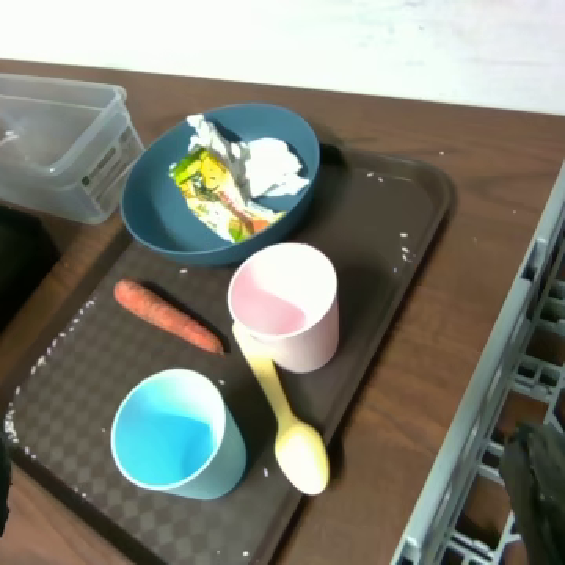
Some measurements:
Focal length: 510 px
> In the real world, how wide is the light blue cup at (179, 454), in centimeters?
Around 8.2 centimeters, I'd say.
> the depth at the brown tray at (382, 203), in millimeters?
The camera is 476 millimeters from the brown tray at (382, 203).
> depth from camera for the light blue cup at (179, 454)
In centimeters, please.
The light blue cup at (179, 454) sits about 36.1 centimeters away.
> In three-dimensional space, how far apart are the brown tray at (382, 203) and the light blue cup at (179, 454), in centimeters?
Around 28.6 centimeters, point to point.
